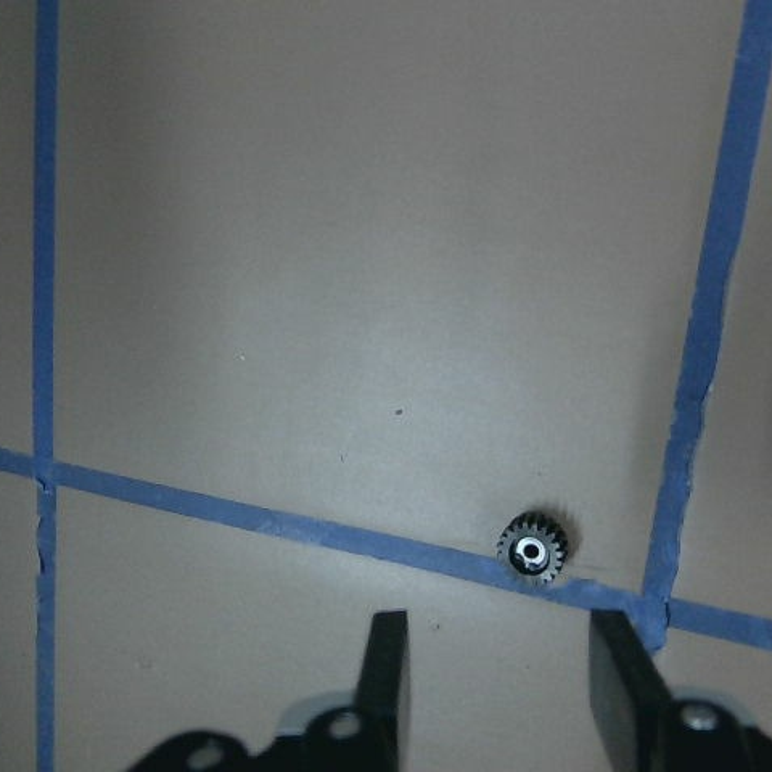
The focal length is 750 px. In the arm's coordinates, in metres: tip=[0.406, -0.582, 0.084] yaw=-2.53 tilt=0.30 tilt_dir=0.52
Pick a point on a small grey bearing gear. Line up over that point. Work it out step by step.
Small grey bearing gear: at (533, 542)
Going straight down, the gripper lands at: (556, 546)
Error right in the image ~ -0.007 m
Error up in the image ~ 0.000 m
Image right, in the arm's axes = (cos(yaw), sin(yaw)) = (cos(-2.53), sin(-2.53)) = (-0.819, -0.574)
Image up, in the arm's axes = (-sin(yaw), cos(yaw)) = (0.574, -0.819)
Move = error right * image right + error up * image up = -0.007 * (-0.819, -0.574) + 0.000 * (0.574, -0.819) = (0.006, 0.004) m
Goal = tip + move = (0.406, -0.582) + (0.006, 0.004) = (0.412, -0.578) m
Distance to move = sqrt(0.006**2 + 0.004**2) = 0.007 m
Lined up before the move (within 0.02 m)? 0.007 < 0.02, so yes
